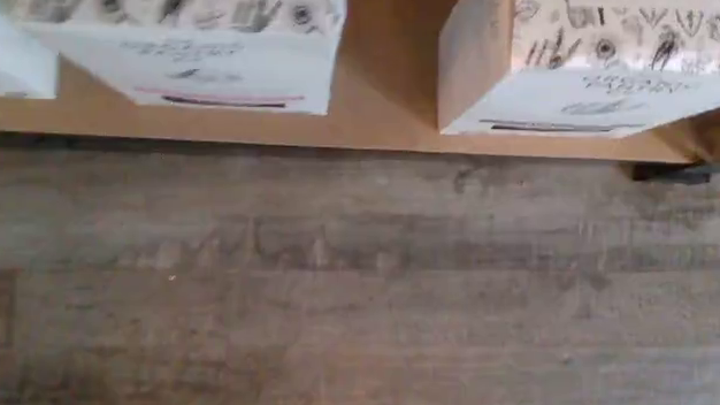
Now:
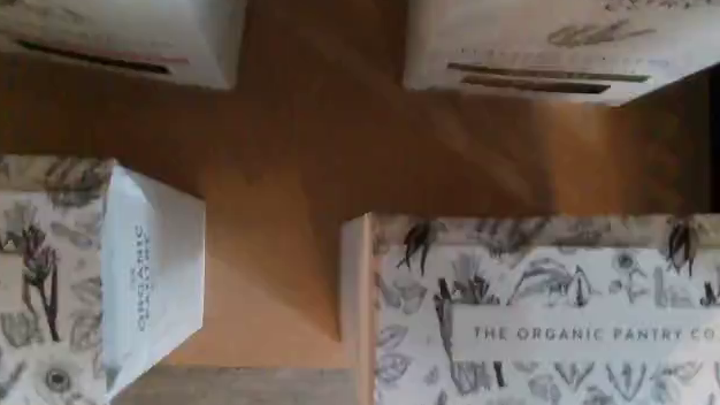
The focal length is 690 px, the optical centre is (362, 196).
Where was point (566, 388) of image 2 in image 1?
[647, 26]
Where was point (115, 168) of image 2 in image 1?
out of view
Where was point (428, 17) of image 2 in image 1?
out of view
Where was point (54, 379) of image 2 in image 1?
[300, 13]
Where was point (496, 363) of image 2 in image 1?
[599, 7]
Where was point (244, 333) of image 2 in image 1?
[359, 120]
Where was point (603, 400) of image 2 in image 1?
[673, 35]
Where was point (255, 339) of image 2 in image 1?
[369, 126]
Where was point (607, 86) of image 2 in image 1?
out of view
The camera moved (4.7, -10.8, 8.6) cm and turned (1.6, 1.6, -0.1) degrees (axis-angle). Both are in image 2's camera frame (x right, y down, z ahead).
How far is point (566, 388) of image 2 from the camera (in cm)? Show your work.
Match in image 1: (647, 26)
Lens distortion: small
Corrected for the turn = (647, 26) rotated by (-1.6, -1.6, 0.1) degrees = (623, 49)
Disparity in y = 49 - 388 = -339 px
Pixels from centre = 49 - 196 = -147 px
Depth = (focal length * move down - pixels from centre * move ahead) / disparity = (690 * (-10.8) - (-147) * 8.6) / (-339) = (-7452 - (-1264.2)) / (-339) = -6187.8 / (-339) = 18.3 cm
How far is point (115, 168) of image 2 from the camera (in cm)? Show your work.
Match in image 1: out of view, so can't triangulate
Estimated depth ~ 18.2 cm
